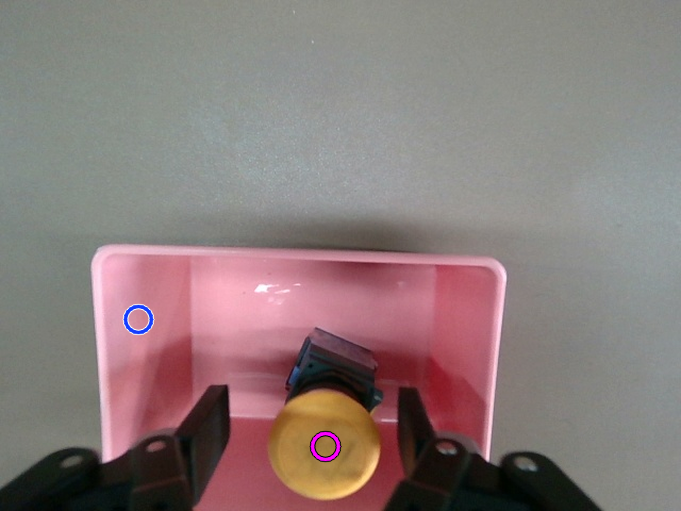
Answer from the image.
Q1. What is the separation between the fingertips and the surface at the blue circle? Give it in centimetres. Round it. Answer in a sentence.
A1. It measures 8 cm.

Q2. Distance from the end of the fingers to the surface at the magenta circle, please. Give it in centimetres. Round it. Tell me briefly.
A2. 3 cm from the fingertips.

